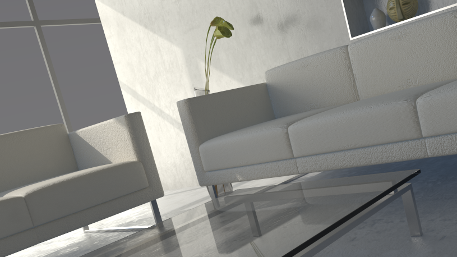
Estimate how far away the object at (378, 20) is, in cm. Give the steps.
Edges: (376, 7), (376, 29)
True size ≈ 11.8 cm
Size in the image = 29 − 7 = 22 px
Focal length ≈ 500 px
Distance = focal length × true size ÷ size in the image = 500 × 11.8 ÷ 22 = 268.2 cm
